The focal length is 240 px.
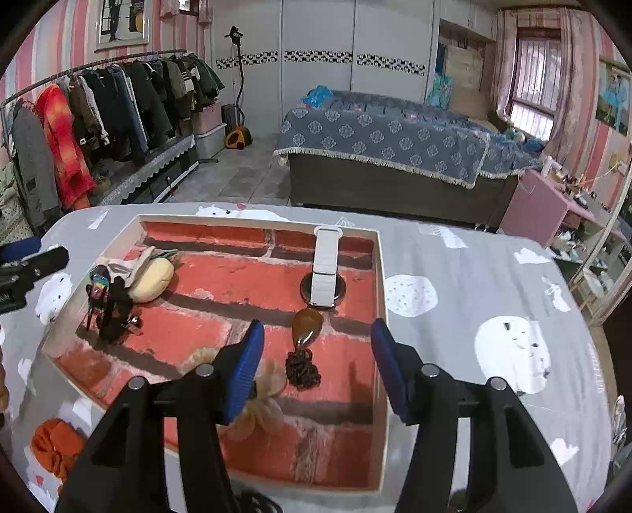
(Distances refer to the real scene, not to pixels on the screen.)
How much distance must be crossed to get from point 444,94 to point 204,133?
119.80 inches

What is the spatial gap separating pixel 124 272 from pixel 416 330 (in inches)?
11.78

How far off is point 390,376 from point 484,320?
0.182m

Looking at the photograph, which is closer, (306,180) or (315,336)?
(315,336)

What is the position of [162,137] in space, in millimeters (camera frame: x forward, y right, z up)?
(1539, -1256, 980)

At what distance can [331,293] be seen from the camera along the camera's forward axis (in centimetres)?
20.7

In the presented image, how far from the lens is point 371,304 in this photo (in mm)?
220

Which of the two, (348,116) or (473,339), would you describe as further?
(348,116)

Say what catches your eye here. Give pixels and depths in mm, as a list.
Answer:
- white-strapped watch (325, 268): 210 mm

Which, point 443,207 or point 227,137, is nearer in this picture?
point 443,207

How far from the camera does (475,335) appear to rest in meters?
0.187

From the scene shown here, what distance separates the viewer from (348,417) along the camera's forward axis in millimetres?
146

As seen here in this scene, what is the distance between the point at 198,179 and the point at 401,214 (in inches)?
73.31

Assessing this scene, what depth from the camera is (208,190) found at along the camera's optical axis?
6.369 feet

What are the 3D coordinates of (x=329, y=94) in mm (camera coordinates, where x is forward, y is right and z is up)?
(2310, 151, 1819)

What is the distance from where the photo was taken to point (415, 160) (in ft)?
4.268

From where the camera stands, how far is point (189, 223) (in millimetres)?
277

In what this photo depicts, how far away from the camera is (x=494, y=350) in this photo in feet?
0.565
